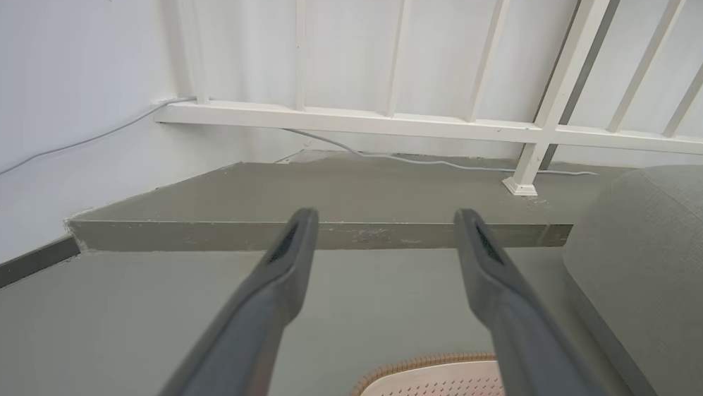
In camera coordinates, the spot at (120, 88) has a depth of 59.8 cm.
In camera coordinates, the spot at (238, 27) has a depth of 71.0 cm.
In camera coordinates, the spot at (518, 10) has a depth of 83.9 cm.
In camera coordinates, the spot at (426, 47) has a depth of 87.8 cm.
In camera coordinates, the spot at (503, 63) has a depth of 91.2 cm.
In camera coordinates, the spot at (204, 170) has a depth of 80.4 cm.
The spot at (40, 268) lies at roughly 61.9 cm from the camera.
